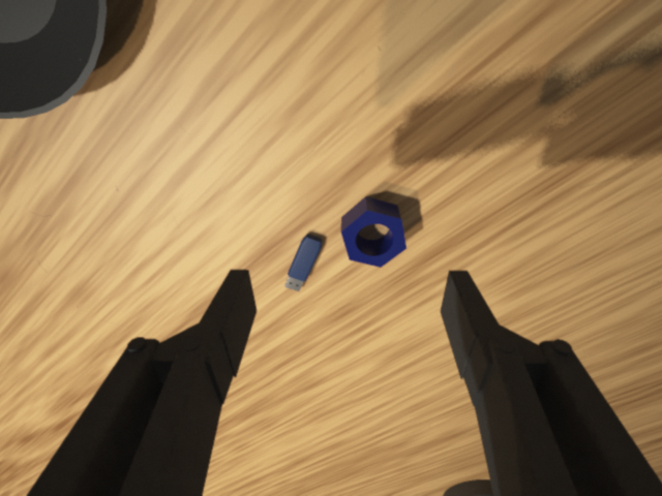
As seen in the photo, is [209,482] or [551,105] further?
[209,482]

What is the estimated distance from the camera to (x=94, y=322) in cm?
29.5

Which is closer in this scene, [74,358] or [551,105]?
[551,105]

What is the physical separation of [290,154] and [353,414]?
0.28 meters

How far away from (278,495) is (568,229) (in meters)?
0.49

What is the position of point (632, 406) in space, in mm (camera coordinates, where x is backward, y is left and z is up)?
(-335, -311, -164)

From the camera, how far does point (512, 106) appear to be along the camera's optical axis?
0.19m

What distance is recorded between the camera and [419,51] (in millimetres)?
174

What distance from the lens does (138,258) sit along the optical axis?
0.26m

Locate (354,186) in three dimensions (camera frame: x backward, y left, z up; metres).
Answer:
(-0.217, -0.015, 0.040)

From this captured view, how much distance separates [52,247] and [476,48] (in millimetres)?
306

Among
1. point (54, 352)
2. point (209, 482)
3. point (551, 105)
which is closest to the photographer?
point (551, 105)

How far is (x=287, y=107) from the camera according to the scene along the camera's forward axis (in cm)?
19.3

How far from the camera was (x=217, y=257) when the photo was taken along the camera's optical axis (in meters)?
0.25

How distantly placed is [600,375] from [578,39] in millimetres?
299

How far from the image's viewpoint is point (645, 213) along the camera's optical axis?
218 millimetres

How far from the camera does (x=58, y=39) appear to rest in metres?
0.17
